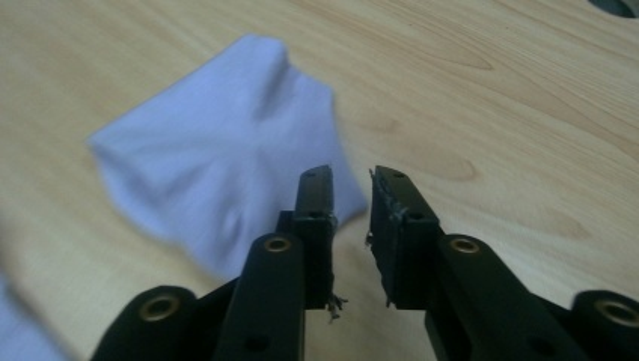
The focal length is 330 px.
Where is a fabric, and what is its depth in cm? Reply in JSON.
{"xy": [205, 154], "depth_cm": 12.1}
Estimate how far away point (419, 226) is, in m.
0.070
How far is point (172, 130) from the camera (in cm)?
12.6
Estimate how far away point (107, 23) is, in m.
0.180
